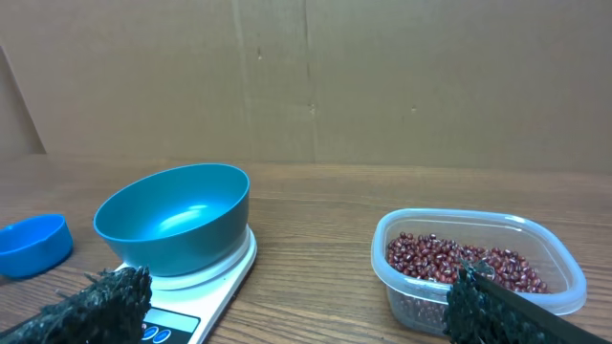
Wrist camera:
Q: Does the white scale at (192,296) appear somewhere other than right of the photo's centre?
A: yes
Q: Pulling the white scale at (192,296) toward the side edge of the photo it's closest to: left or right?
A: left
